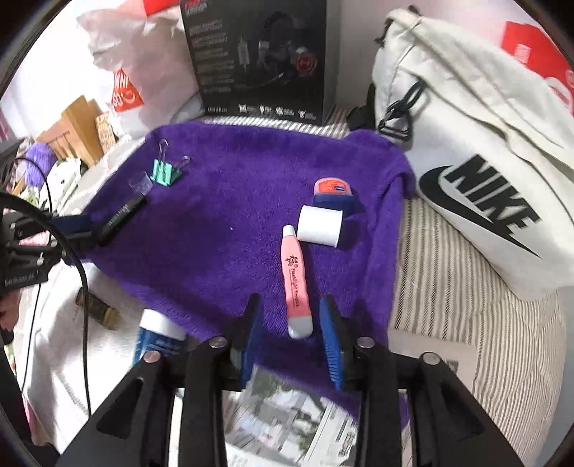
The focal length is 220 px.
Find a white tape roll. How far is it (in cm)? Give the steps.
Location: (319, 226)
Edges: (298, 221), (340, 229)
Size in pixels = √((340 - 298)² + (229 - 221)²) = 43 px
Actual size ≈ 3.1 cm
Distance = focal length × actual size / size in pixels = 220 × 3.1 / 43 = 15.9 cm
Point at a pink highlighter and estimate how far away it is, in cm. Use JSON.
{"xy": [300, 322], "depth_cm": 13.7}
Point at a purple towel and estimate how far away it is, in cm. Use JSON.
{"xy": [202, 247], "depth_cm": 18.1}
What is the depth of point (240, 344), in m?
0.077
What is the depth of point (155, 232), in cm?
19.2
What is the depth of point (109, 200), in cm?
20.5
